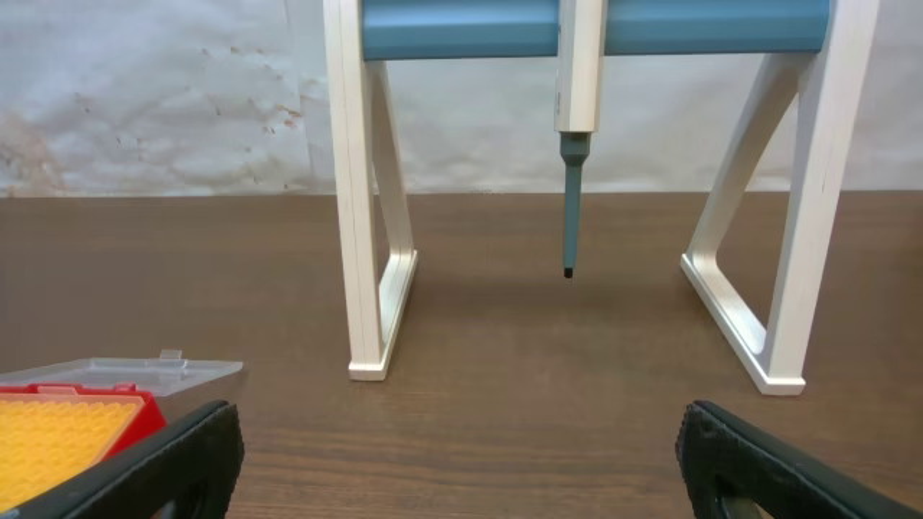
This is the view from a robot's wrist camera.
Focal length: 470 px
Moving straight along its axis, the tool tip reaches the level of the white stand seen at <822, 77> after 20.2 centimeters.
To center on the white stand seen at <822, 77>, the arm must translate right.
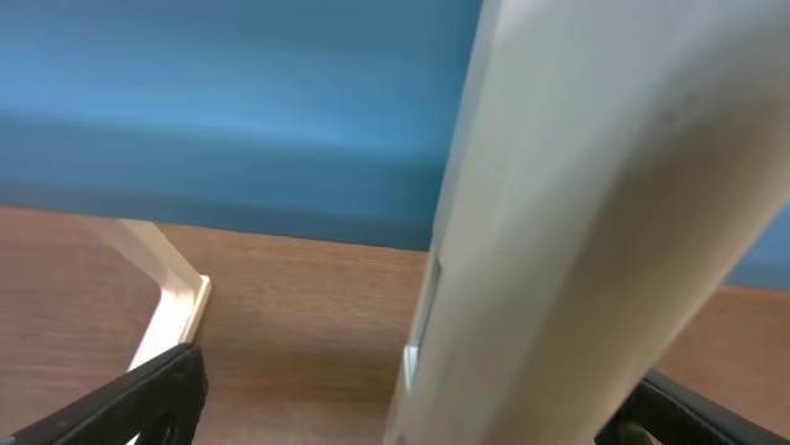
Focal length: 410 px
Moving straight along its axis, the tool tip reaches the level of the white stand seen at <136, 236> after 10.3 centimeters.
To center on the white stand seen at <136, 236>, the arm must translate left.
